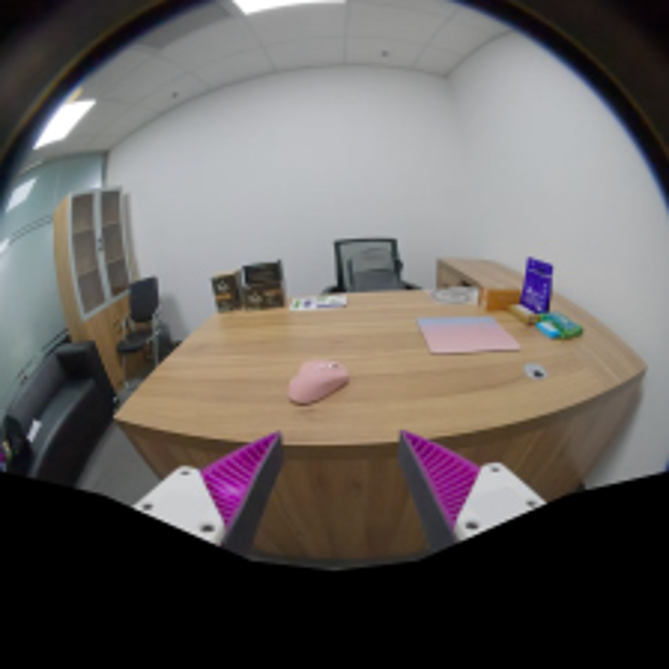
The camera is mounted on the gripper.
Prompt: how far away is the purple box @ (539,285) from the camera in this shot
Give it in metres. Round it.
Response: about 0.68 m

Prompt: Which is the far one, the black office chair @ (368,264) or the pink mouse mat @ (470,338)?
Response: the black office chair

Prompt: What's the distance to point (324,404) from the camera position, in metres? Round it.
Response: about 0.44 m

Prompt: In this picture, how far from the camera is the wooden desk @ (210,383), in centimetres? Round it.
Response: about 52 cm

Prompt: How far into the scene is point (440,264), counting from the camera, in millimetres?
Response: about 1630 mm

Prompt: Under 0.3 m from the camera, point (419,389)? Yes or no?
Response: no

